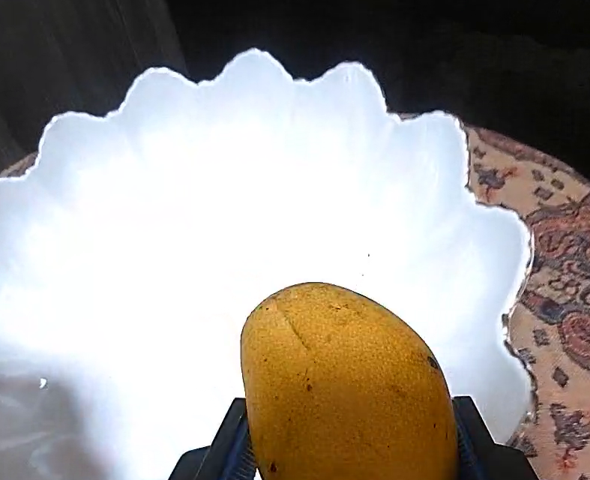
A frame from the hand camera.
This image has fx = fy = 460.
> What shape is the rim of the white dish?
The rim is wavy, with a row of rounded scallops.
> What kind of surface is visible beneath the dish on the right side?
A patterned cloth
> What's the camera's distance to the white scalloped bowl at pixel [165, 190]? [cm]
Its depth is about 25.8 cm.
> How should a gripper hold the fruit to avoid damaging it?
Gently, without squeezing hard
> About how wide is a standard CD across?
About 12 centimetres
